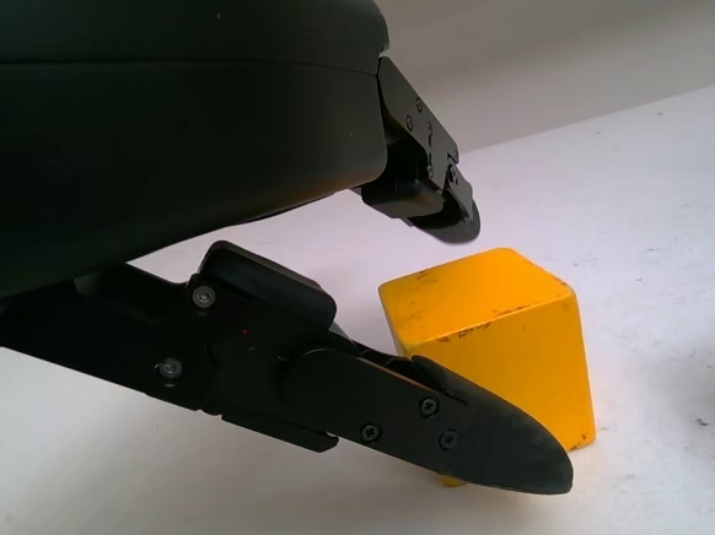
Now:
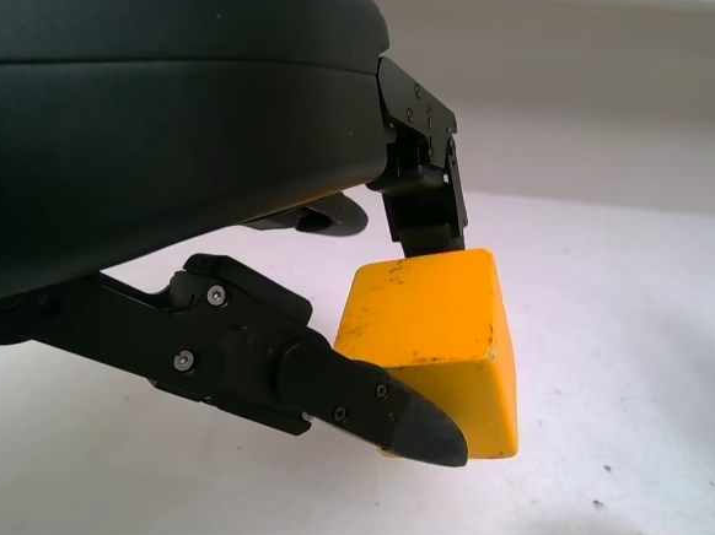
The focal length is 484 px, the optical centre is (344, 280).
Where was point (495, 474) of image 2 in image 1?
[600, 332]
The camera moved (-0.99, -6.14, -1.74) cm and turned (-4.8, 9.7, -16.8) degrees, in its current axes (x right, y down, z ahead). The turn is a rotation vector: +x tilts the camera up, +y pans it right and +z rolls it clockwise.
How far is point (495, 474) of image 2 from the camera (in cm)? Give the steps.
In image 1: (600, 332)
Lens distortion: small
Without the rotation = (600, 332) rotated by (4.8, -9.7, 16.8) degrees = (484, 344)
Parallax in y = 344 - 474 = -130 px
Pixels from centre = 344 - 280 = 64 px
Depth = (focal length × move down - pixels from centre × move ahead) / parallax = (484 × (-6.14) - 64 × (-1.74)) / (-130) = (-2971.76 - (-111.36)) / (-130) = -2860.4 / (-130) = 22.0 cm
